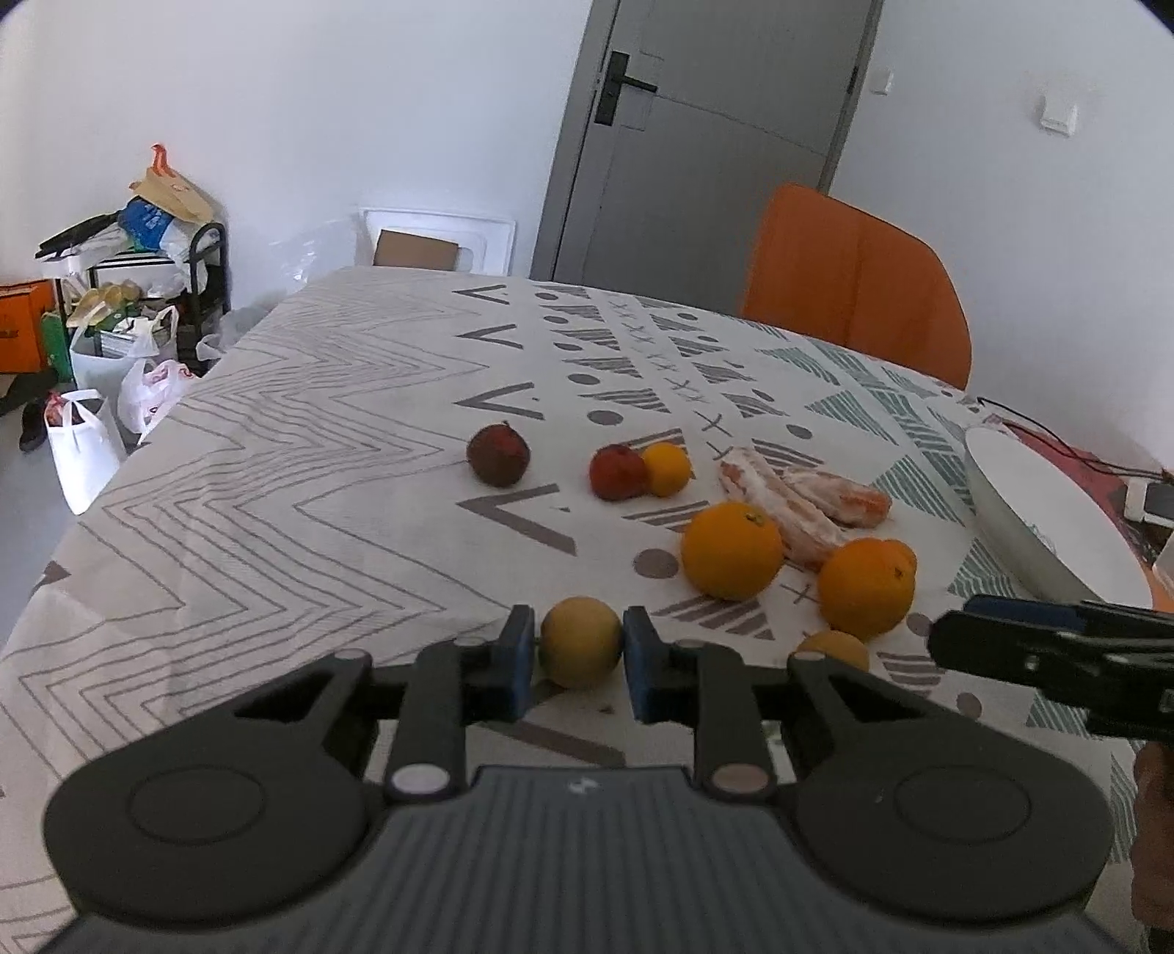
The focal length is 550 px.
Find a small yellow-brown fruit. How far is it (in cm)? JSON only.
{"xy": [580, 642], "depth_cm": 13.4}
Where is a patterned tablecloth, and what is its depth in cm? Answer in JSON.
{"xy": [309, 469], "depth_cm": 20.1}
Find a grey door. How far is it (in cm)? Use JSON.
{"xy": [704, 140], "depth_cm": 134.9}
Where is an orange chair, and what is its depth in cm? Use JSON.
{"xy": [852, 286], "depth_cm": 74.1}
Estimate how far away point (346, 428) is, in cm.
22.7
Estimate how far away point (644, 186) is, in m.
1.43
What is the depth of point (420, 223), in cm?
140.0
